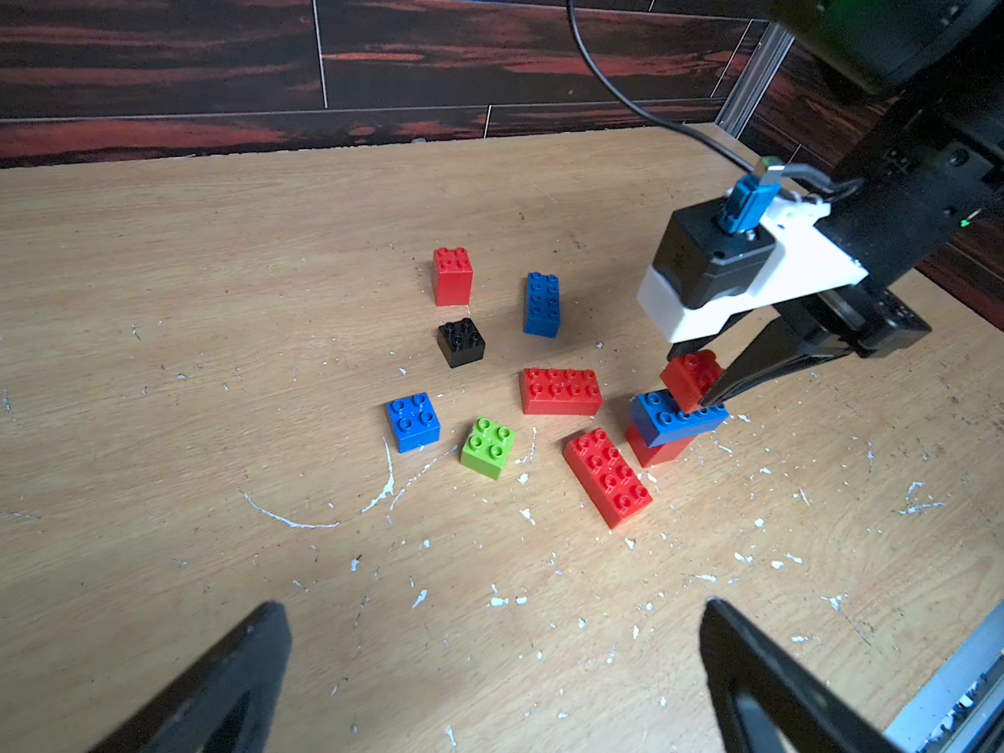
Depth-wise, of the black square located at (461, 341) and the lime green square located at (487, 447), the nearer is the lime green square.
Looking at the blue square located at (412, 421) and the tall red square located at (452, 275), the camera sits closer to the blue square.
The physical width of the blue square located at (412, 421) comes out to 0.033 m.
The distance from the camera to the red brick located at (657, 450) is 0.321 m.
